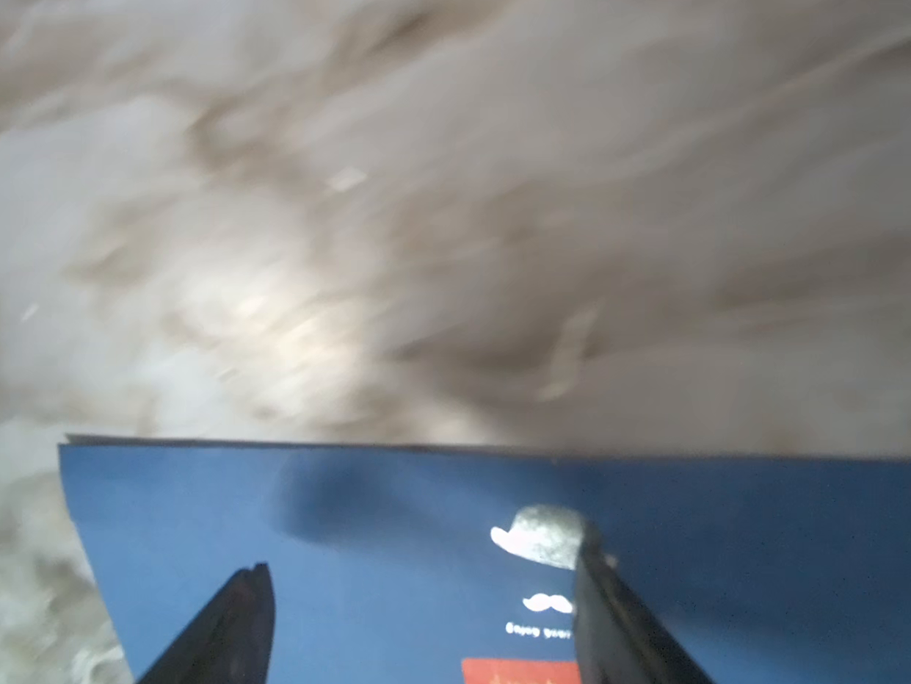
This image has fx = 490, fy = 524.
Tell the distance of the fingers tips to the navy envelope. Answer in cm. Roughly is fine.

about 8 centimeters

